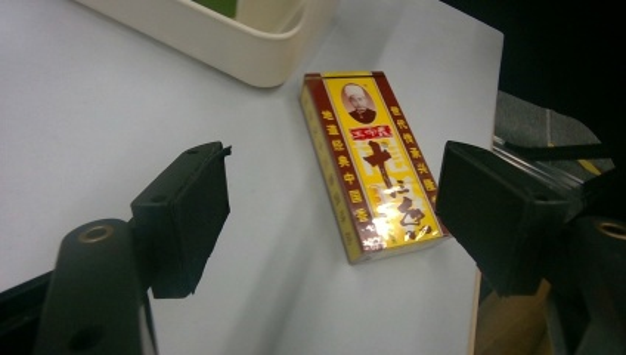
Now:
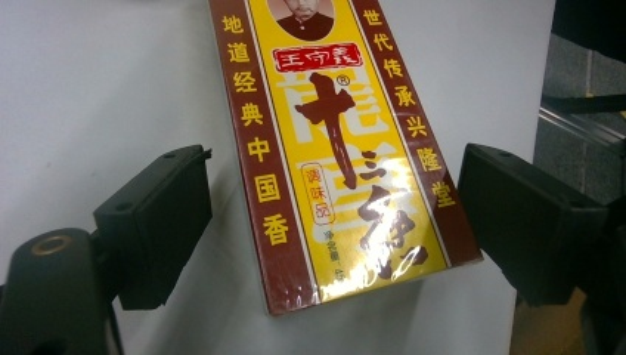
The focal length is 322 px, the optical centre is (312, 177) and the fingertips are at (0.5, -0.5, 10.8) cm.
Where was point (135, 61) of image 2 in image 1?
[264, 130]
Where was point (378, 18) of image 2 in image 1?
[398, 111]
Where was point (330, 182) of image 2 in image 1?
[383, 194]
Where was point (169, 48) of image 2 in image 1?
[280, 123]
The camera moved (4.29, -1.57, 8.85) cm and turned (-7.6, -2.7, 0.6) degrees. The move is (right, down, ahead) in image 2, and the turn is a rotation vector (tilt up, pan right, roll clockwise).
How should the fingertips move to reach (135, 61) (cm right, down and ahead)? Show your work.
Match in image 1: (264, 130)
Lens distortion: small
Without the rotation = (264, 130) rotated by (7.6, 2.7, -0.6) degrees = (278, 86)
Parallax in x = 278 - 135 = 143 px
Pixels from centre = 278 - 312 = -34 px
Depth = (focal length * move right - pixels from centre * move ahead) / parallax = (322 * 4.29 - (-34) * 8.85) / 143 = (1381.38 - (-300.9)) / 143 = 1682.28 / 143 = 11.8 cm
Right of the camera = (x - centre x) * depth / focal length = (135 - 312) * 11.8 / 322 = -6.5 cm
Down from the camera = (y - centre y) * depth / focal length = (61 - 177) * 11.8 / 322 = -4.3 cm
From the fingertips = (right, down, depth) - fingertips = (-6.5, -4.3, 11.8) - (0.5, -0.5, 10.8) = (-7.0, -3.8, 1.0) cm
Is that point where the fingertips would close? no
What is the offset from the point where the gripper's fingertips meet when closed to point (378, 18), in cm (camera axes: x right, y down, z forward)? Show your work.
Match in image 1: (398, 111)
Lens distortion: small
Without the rotation = (398, 111) rotated by (7.6, 2.7, -0.6) degrees = (417, 63)
Parallax in y = 63 - 18 = 45 px
Pixels from centre = 63 - 177 = -114 px
Depth = (focal length * move down - pixels from centre * move ahead) / parallax = (322 * (-1.57) - (-114) * 8.85) / 45 = (-505.54 - (-1008.9)) / 45 = 503.36 / 45 = 11.2 cm
Right of the camera = (x - centre x) * depth / focal length = (378 - 312) * 11.2 / 322 = 2.3 cm
Down from the camera = (y - centre y) * depth / focal length = (18 - 177) * 11.2 / 322 = -5.5 cm
From the fingertips = (right, down, depth) - fingertips = (2.3, -5.5, 11.2) - (0.5, -0.5, 10.8) = (1.8, -5.0, 0.4) cm
Is that point where the fingertips would close? no
